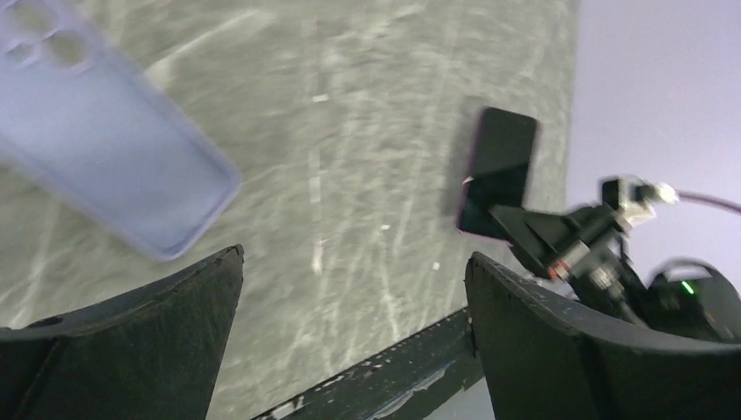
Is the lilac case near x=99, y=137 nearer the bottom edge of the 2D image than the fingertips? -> no
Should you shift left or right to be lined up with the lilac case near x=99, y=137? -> left
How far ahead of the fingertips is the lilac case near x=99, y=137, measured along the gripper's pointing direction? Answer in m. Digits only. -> 0.083
